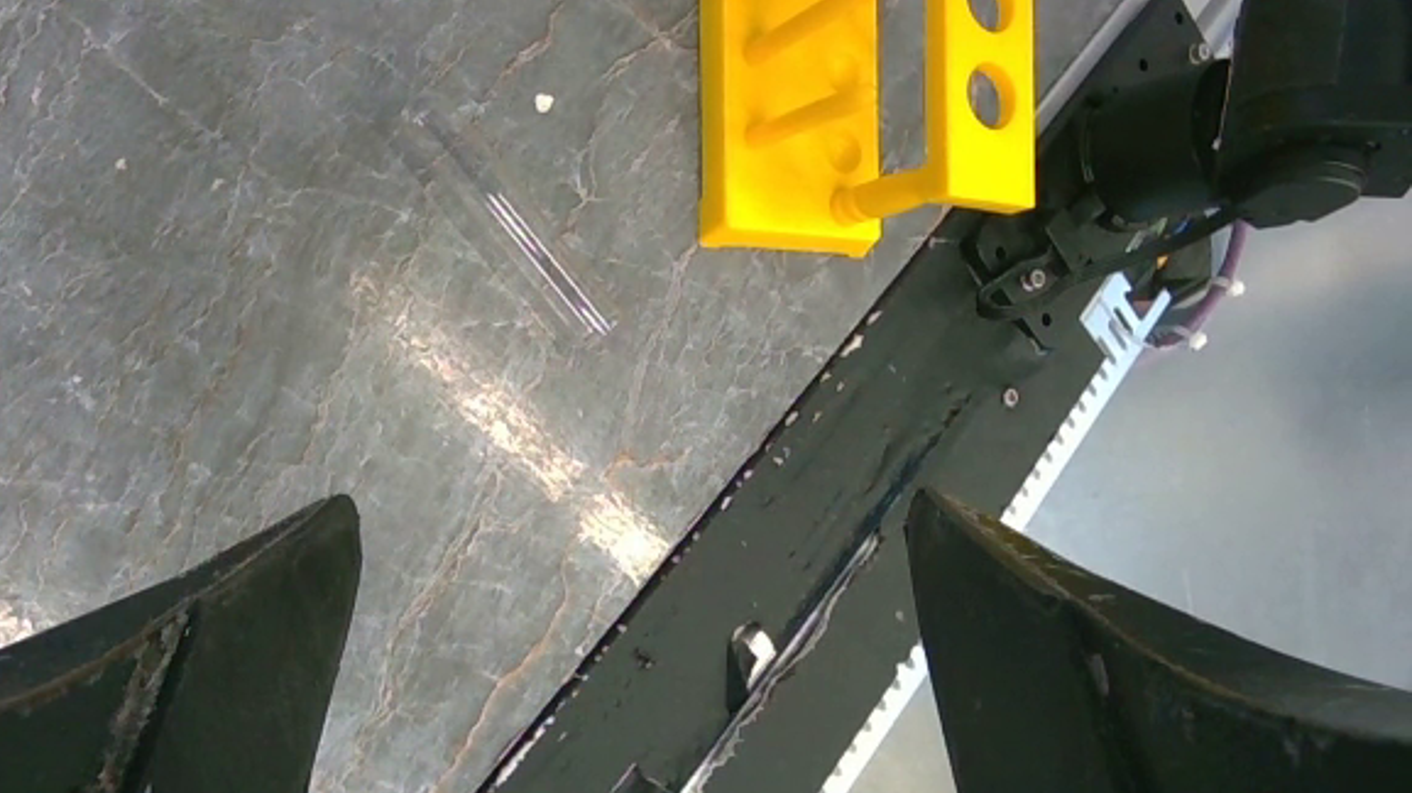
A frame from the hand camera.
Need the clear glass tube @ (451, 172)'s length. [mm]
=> 98
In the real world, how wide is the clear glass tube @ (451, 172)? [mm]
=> 22
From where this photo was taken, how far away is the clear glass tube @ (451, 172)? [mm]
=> 322
